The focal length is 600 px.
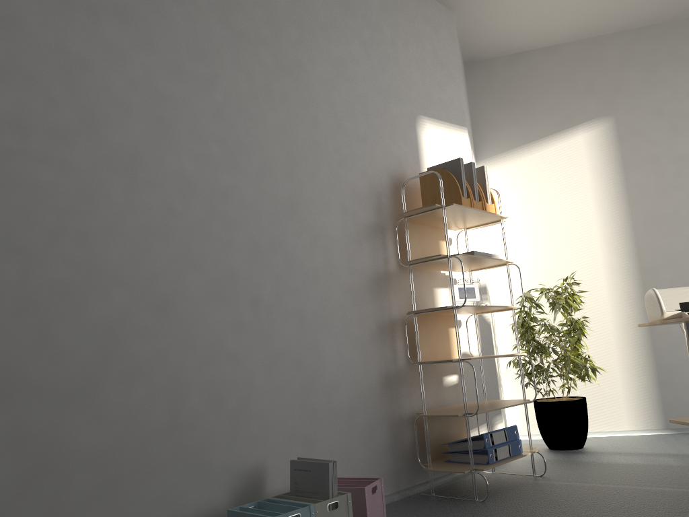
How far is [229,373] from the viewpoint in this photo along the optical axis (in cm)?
229

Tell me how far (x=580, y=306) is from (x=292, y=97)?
9.08 feet

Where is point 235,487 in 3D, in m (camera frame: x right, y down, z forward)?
(-0.41, 0.85, 2.22)

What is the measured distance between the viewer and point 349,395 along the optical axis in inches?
108

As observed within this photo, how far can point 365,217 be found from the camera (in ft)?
10.0

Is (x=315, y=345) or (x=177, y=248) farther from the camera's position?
(x=315, y=345)

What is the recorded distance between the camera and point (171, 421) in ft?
6.83

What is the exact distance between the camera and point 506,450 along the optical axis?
2.91 m

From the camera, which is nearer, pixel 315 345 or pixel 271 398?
pixel 271 398

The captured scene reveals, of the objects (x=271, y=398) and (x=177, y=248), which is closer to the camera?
(x=177, y=248)

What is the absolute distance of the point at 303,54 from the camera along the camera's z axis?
2923 mm

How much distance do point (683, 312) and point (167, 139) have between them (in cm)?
238

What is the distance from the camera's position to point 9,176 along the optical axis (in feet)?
6.01

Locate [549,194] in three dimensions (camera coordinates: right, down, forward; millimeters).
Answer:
(1569, -487, 4569)

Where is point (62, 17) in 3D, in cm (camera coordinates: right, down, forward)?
(-97, -82, 205)

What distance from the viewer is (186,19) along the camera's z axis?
244 cm

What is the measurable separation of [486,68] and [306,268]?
3.00 metres

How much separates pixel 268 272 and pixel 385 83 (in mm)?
1479

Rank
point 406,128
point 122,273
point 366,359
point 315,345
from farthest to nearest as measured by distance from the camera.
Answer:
point 406,128 → point 366,359 → point 315,345 → point 122,273

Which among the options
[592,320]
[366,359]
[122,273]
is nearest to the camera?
[122,273]

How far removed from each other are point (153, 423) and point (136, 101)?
3.80ft

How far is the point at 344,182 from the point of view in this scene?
117 inches

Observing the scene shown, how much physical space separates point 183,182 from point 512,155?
3.13 meters
